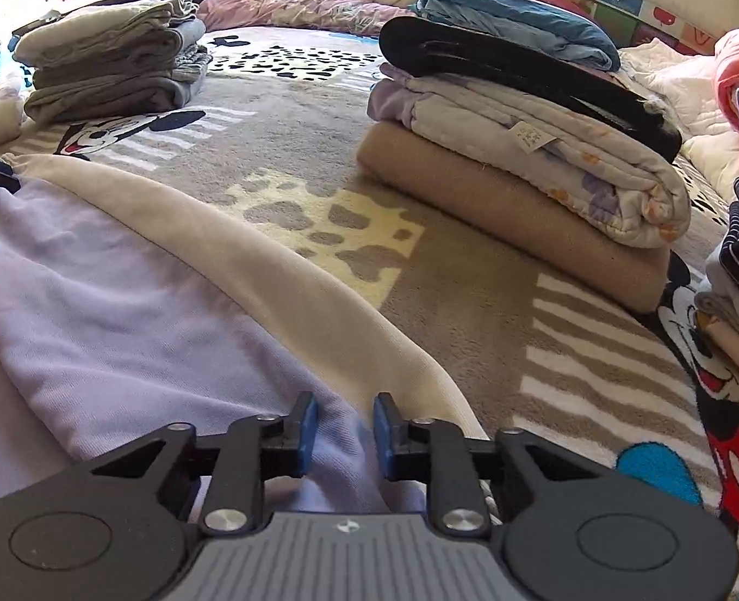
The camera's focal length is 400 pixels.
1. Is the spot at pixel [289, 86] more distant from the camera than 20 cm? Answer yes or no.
yes
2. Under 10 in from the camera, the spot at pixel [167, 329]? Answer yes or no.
yes
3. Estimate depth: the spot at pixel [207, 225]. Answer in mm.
183 mm
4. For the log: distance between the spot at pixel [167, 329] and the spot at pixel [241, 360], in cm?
4 cm
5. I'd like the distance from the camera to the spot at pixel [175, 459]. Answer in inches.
3 in
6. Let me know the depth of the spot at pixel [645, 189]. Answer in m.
0.20 m
